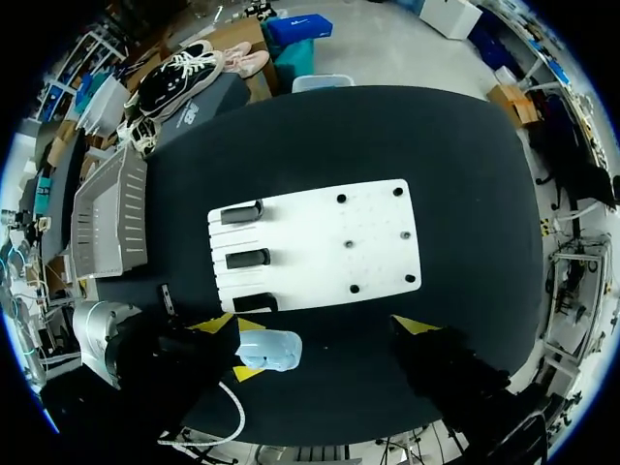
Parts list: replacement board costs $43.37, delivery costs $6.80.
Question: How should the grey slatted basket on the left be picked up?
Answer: Grip it by its rim

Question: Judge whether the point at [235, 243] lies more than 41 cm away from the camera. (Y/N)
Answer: N.

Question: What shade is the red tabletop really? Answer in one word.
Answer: Black

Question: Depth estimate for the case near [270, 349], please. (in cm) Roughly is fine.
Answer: 12 cm.

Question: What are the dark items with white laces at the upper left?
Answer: A pair of sneakers

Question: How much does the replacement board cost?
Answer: $43.37

